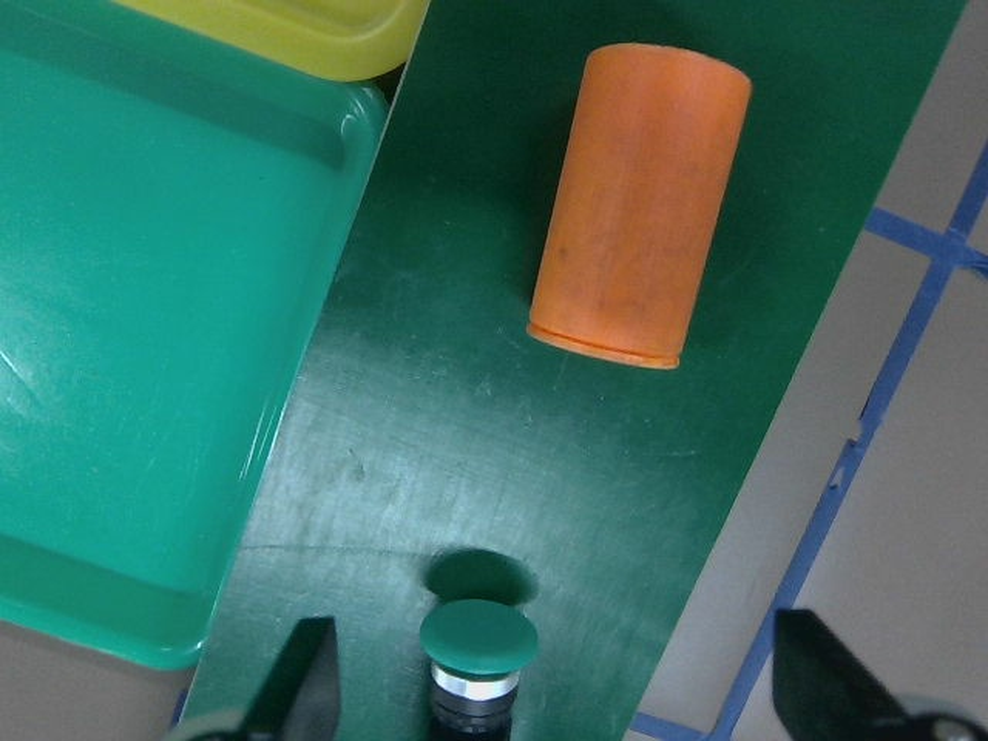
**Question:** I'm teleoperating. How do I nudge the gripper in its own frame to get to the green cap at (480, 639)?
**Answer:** Left by 17 millimeters, then down by 34 millimeters, then forward by 62 millimeters.

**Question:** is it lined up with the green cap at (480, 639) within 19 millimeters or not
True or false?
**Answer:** False.

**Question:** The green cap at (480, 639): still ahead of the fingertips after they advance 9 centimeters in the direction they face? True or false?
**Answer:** False.

